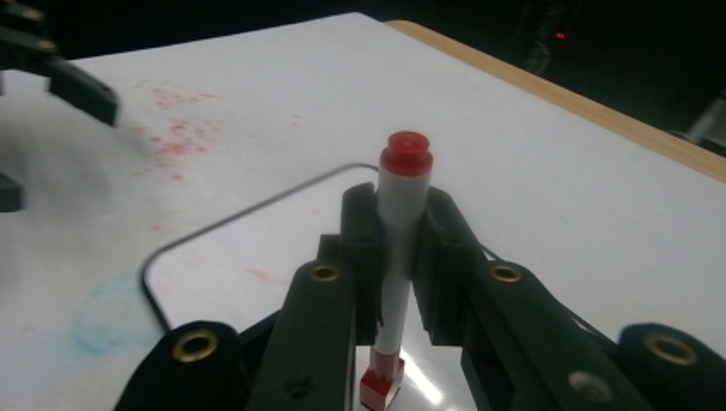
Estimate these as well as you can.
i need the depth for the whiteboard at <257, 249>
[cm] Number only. 20.2
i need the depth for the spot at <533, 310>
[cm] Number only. 6.2
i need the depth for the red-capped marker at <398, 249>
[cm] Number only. 9.3
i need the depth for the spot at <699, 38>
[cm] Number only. 123.8
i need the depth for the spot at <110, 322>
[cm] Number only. 16.8
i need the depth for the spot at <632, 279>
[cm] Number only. 21.4
